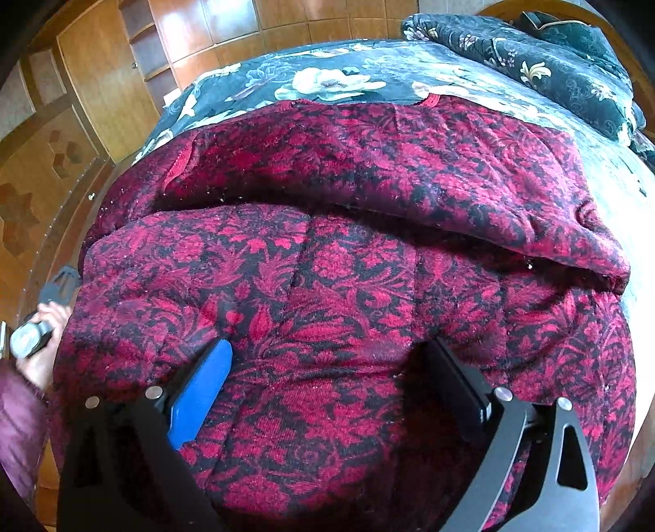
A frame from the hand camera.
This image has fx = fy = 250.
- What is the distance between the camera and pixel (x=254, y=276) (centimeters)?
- Pixel (x=254, y=276) appears at a camera distance of 11.4 centimeters.
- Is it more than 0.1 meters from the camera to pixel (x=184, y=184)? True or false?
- true
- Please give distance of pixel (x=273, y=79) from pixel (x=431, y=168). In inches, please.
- The vector from pixel (x=273, y=79) to pixel (x=431, y=168) has a length of 15.7 inches.
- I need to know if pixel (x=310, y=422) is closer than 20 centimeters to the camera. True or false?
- true
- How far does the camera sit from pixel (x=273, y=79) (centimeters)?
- From where the picture was taken, pixel (x=273, y=79) is about 34.6 centimeters away.
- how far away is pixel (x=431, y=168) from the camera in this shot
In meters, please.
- From where the picture was taken, pixel (x=431, y=168) is about 0.124 meters away.
